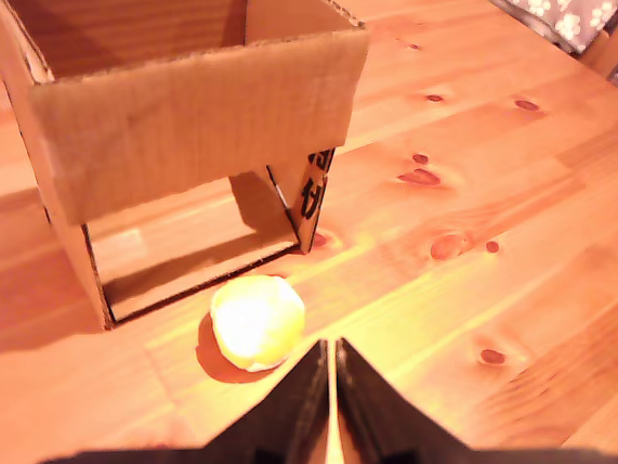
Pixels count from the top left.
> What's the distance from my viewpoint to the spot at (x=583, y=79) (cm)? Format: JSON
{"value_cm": 61.7}
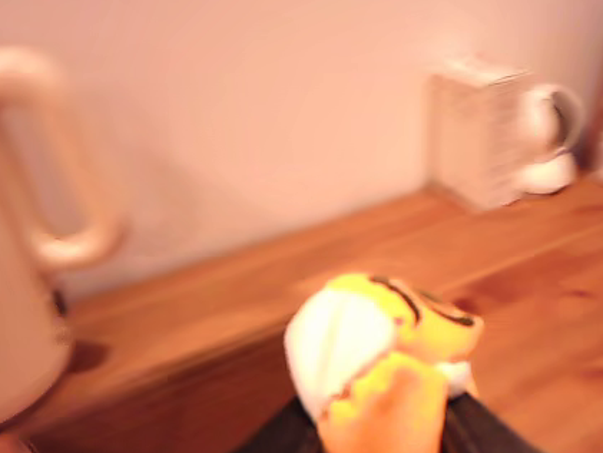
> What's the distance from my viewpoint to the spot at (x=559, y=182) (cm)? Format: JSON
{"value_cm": 73.5}
